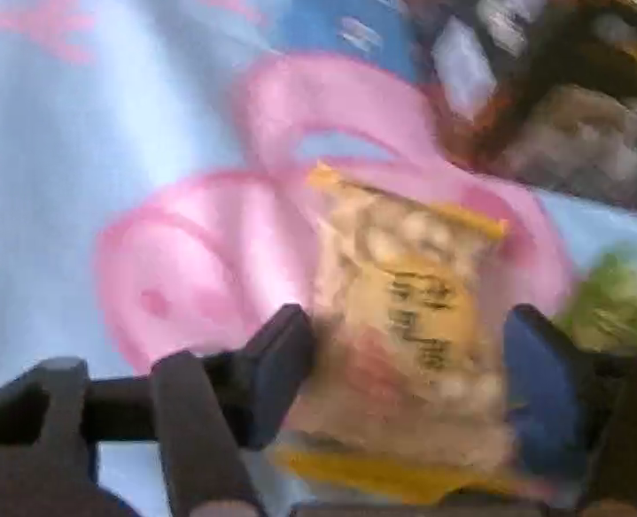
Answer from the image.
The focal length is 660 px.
### At what distance from the camera does the point at <255, 366> appear?
[A] 0.053 m
[B] 0.110 m
B

### How far away from the viewer does the yellow snack packet located at <403, 330> sit?
[A] 0.095 m
[B] 0.156 m
B

### Depth estimate for the point at <216, 48>, please.
[A] 0.054 m
[B] 0.423 m
[C] 0.213 m
[D] 0.107 m
C

